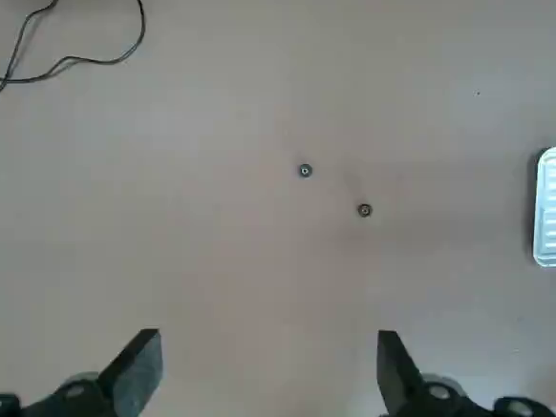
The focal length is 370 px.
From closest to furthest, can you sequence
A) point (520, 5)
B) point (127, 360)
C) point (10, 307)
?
point (127, 360), point (520, 5), point (10, 307)

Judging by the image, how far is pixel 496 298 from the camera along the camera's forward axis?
0.622 m

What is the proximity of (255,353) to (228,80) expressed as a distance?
46.6 cm

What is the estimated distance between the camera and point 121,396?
0.110 metres

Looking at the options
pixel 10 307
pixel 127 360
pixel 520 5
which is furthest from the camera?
pixel 10 307

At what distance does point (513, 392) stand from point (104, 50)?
0.911m

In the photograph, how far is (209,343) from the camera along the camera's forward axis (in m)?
0.659

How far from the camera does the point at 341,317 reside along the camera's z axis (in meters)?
0.640

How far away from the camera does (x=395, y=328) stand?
25.18 inches

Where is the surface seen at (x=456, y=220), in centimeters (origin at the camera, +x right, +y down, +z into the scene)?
(29.5, 2.1, 60.1)

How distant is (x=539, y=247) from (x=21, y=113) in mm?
871

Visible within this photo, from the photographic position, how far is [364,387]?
66.3cm

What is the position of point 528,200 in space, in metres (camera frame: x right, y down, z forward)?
(0.412, -0.013, 0.590)

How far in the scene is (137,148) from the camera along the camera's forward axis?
0.603 metres

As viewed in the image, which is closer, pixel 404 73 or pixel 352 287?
pixel 404 73

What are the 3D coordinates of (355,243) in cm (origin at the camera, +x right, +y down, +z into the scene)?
(13.0, 5.9, 61.5)

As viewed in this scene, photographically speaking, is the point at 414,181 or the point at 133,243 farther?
the point at 133,243

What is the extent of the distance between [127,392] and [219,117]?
51.8 cm

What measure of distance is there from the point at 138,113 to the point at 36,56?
17.3cm

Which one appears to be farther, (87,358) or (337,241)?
(87,358)

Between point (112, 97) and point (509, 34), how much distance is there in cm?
61.7

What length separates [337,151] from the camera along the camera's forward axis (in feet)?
1.936

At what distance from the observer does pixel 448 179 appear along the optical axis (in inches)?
23.23
